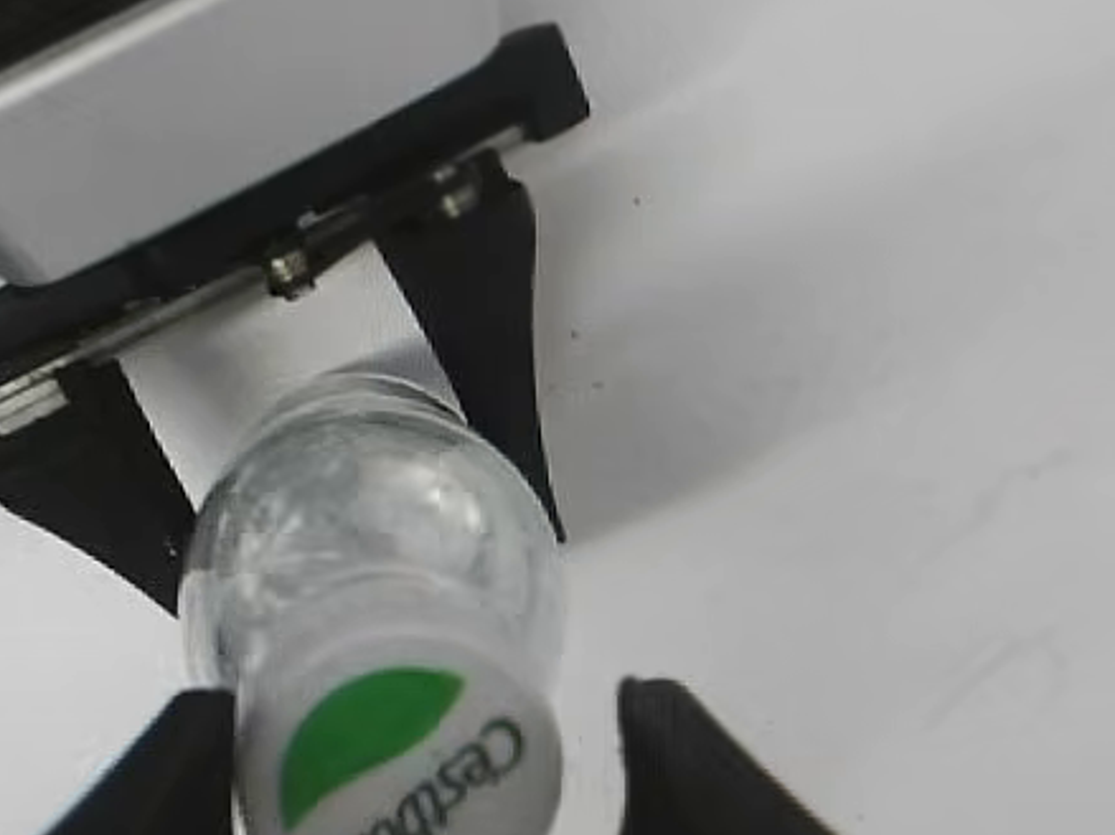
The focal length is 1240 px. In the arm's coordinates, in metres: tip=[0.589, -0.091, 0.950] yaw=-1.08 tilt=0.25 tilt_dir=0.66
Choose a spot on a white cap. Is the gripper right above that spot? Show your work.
White cap: pixel (394, 793)
Where the gripper would land: (433, 787)
Gap right in the picture: about -0.004 m
Gap up in the picture: about 0.002 m
Picture right, in the arm's axes = (cos(yaw), sin(yaw)) = (cos(-1.08), sin(-1.08)) = (0.471, -0.882)
Picture up, in the arm's axes = (-sin(yaw), cos(yaw)) = (0.882, 0.471)
Move = gap right * picture right + gap up * picture up = -0.004 * (0.471, -0.882) + 0.002 * (0.882, 0.471) = (0.000, 0.004) m
Target = tip + move = (0.589, -0.091) + (0.000, 0.004) = (0.589, -0.087) m
Distance to move = sqrt(0.000^2 + 0.004^2) = 0.004 m
Lined up (within 0.02 m)? 0.004 < 0.02, so yes
